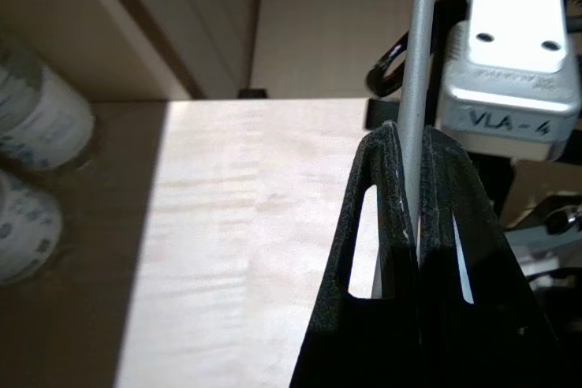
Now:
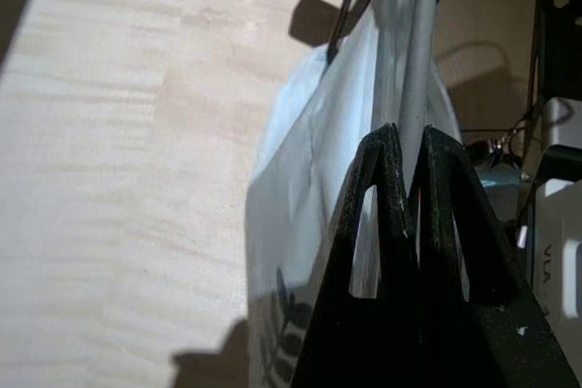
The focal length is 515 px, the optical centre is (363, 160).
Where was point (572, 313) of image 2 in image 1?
out of view
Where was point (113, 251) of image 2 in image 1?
out of view
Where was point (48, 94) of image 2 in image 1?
[169, 291]
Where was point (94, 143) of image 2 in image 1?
[205, 326]
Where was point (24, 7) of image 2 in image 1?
[144, 224]
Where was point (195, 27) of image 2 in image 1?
[266, 213]
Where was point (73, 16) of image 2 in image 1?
[178, 224]
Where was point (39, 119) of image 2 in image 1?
[165, 313]
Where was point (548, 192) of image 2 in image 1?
out of view
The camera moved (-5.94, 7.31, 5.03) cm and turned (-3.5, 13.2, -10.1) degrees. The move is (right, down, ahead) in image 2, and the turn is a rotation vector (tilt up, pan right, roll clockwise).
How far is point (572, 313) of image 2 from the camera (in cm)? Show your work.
Same point in image 1: out of view, so can't triangulate
Depth ≈ 39.5 cm
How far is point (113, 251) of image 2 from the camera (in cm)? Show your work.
Same point in image 1: out of view, so can't triangulate
Depth ≈ 24.9 cm
